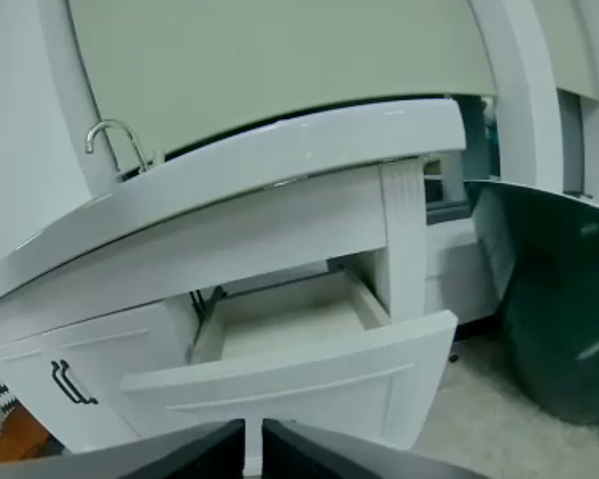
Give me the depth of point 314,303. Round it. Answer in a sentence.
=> Relative to the camera, point 314,303 sits at a depth of 42 cm.
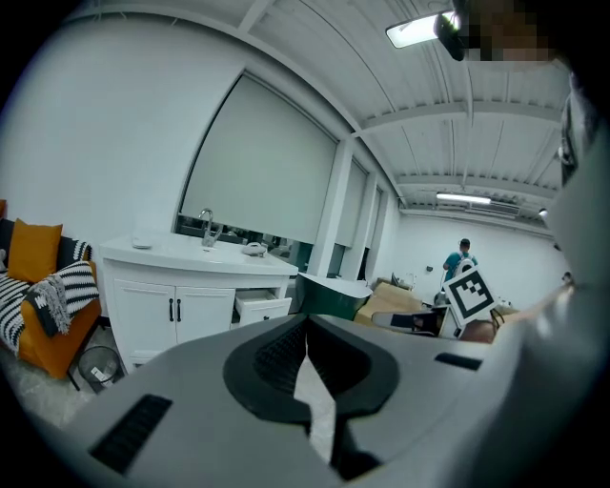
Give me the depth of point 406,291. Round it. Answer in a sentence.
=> Relative to the camera, point 406,291 sits at a depth of 147 cm.
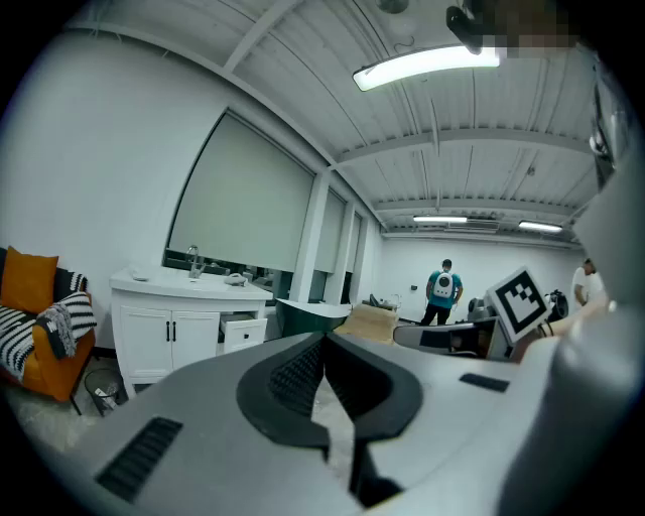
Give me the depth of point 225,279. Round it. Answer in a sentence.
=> Relative to the camera, point 225,279 sits at a depth of 123 cm.
